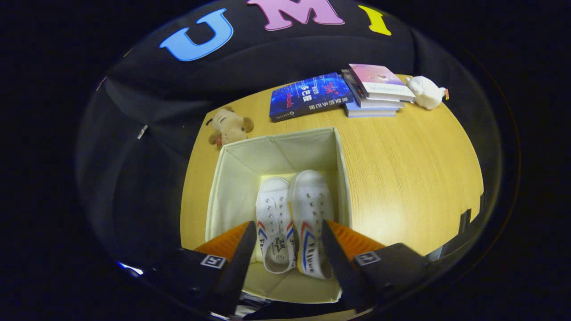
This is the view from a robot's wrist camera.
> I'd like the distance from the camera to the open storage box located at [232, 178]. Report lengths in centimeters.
25.2
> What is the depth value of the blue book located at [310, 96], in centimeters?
38.6
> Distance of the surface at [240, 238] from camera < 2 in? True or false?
false
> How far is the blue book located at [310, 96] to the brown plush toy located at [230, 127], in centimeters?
28.2
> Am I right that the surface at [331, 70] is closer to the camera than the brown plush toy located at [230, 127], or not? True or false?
false
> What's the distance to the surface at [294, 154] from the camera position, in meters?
0.257
